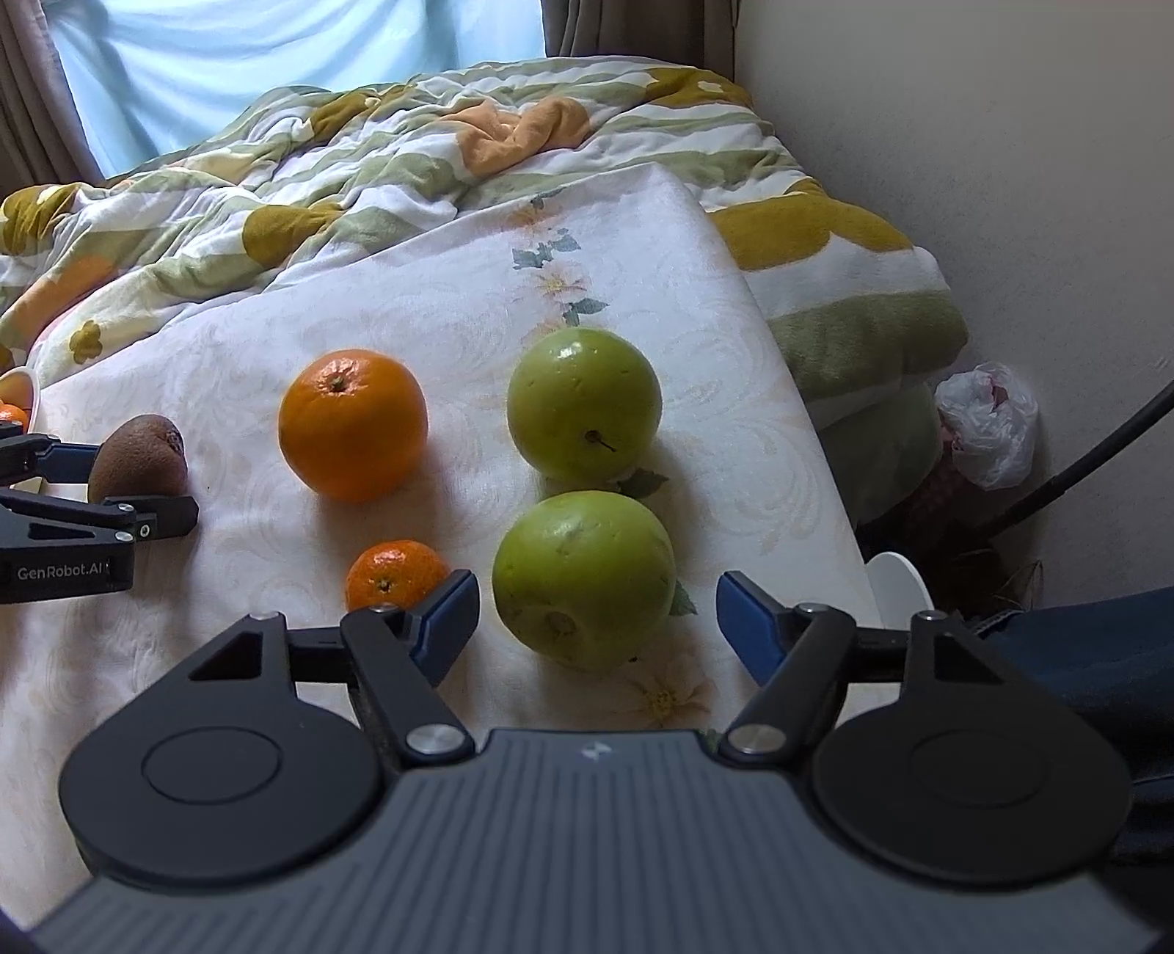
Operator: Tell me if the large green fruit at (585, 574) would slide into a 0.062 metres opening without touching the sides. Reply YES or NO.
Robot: YES
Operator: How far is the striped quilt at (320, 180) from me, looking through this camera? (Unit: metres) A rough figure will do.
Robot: That's 0.70 metres.
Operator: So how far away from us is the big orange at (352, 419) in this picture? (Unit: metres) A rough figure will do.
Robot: It's about 0.17 metres away.
